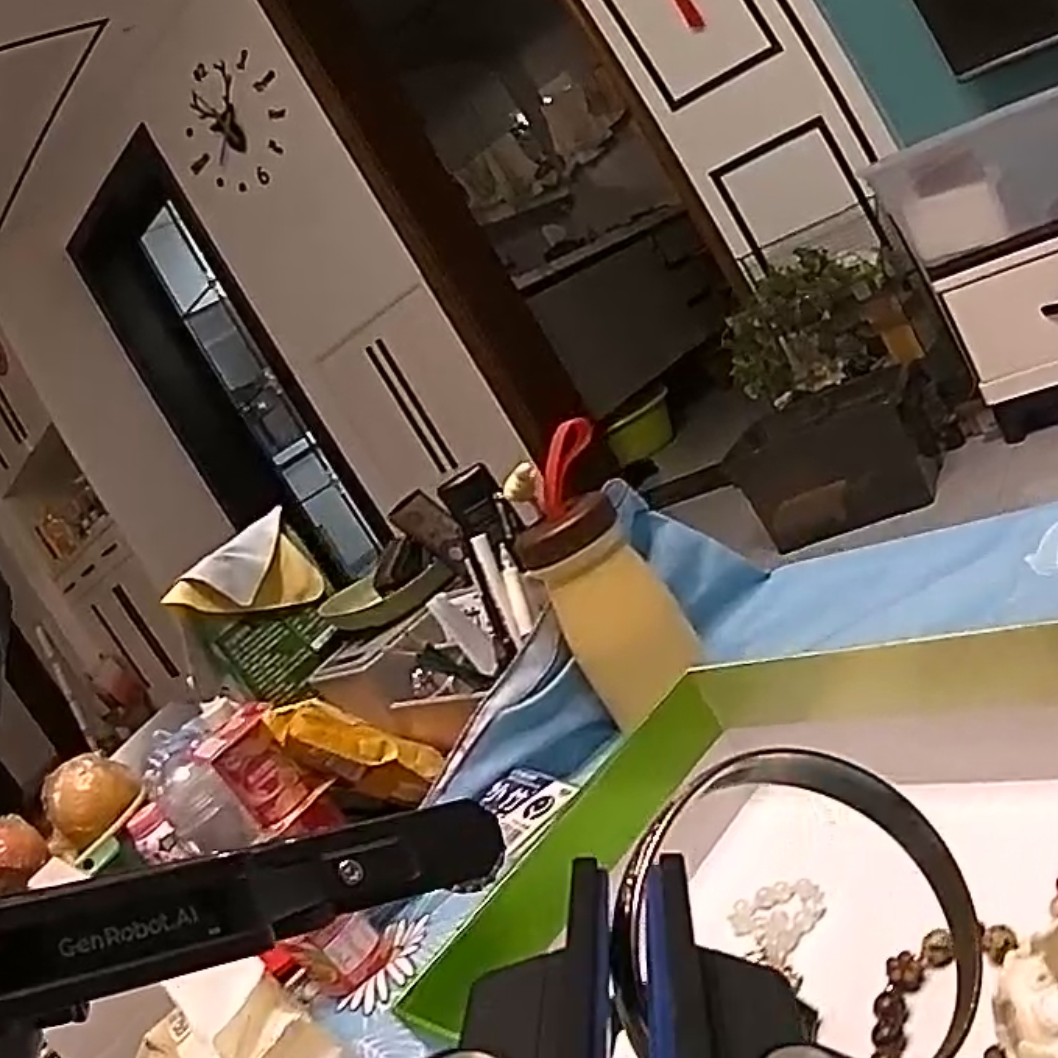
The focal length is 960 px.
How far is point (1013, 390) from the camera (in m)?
1.767
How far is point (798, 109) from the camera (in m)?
1.901
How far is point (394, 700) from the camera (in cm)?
67.7
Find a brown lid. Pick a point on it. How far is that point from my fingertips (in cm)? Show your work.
Where the fingertips would meet: pixel (640, 905), depth ≈ 12.9 cm
Brown lid: pixel (547, 546), depth ≈ 52.8 cm
Ahead = object depth − fingertip depth = 52.8 − 12.9 = 39.9 cm
Right of the fingertips ≈ -4.8 cm
Down from the fingertips ≈ -8.9 cm
Distance = √(ahead² + right² + down²) = √(39.9² + (-4.8)² + (-8.9)²) = 41.2 cm
